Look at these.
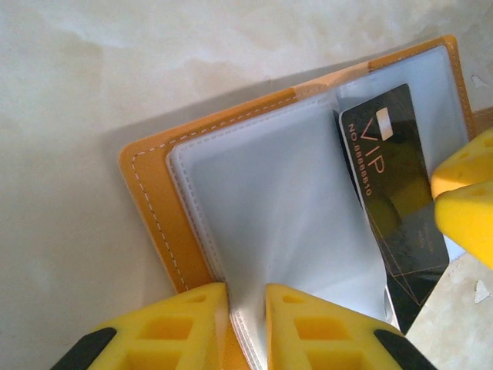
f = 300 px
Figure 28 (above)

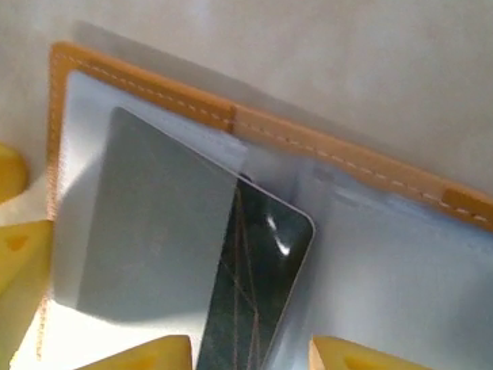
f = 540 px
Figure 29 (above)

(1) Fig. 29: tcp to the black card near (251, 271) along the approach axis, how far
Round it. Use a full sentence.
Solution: In the gripper's forward direction, the gap from the tips to the black card near (251, 271) measures 2 cm.
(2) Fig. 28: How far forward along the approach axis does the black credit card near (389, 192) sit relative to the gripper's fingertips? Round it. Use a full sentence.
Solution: The remaining forward travel before the fingers are even with the black credit card near (389, 192) is 3 cm.
